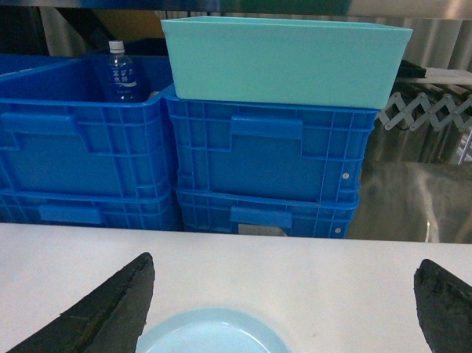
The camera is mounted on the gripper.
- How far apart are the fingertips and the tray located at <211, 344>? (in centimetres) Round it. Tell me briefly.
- Looks like 29 cm.
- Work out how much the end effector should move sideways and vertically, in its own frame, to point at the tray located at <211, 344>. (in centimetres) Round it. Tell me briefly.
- It's 6 cm left and 25 cm down.
